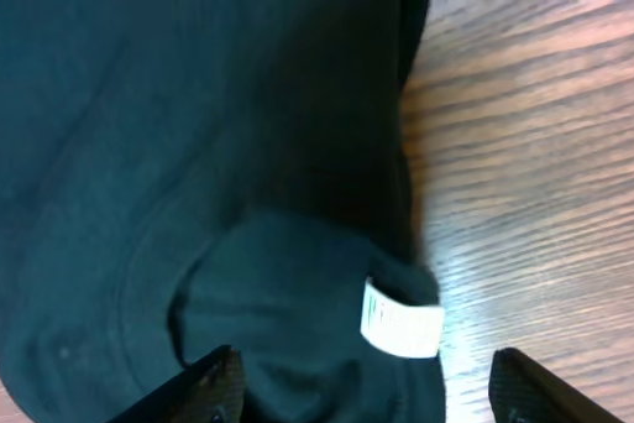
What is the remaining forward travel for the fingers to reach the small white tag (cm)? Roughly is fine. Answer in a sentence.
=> Ignoring sideways offset, the small white tag is ahead of the fingertips along the gripper's pointing direction by 4 cm.
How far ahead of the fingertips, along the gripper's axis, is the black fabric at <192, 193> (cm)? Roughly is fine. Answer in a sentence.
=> In the gripper's forward direction, the gap from the tips to the black fabric at <192, 193> measures 9 cm.
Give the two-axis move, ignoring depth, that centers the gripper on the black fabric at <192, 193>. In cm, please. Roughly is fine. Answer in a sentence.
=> Lining the jaws up with the black fabric at <192, 193> requires a translation of 8 cm to the left and 1 cm up.
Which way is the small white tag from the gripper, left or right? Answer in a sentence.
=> Relative to the gripper, the small white tag is on the right.
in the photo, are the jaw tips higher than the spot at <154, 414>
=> Yes.
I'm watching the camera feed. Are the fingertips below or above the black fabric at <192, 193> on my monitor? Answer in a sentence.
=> In the photo, the fingertips are below the black fabric at <192, 193>.
